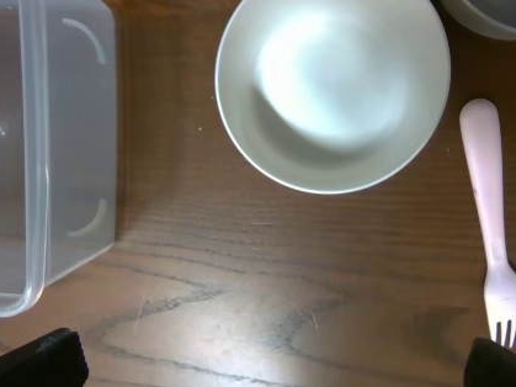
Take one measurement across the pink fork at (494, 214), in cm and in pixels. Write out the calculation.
Actual size: about 15.6 cm
Edges: (478, 100), (513, 345)
Size in the image = sqrt((513 - 478)^2 + (345 - 100)^2) = 247 px
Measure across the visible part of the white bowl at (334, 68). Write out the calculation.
Actual size: about 11.6 cm
Edges: (217, 96), (446, 96)
Size in the image = 446 - 217 = 229 px
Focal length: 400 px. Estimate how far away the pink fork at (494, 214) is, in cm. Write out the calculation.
Distance = focal length * actual size / size in the image = 400 * 15.6 / 247 = 25.3 cm
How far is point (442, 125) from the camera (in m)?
0.243
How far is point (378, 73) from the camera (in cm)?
24.1
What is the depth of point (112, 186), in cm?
27.2
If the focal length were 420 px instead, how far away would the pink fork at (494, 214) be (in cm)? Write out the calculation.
Distance = focal length * actual size / size in the image = 420 * 15.6 / 247 = 26.5 cm
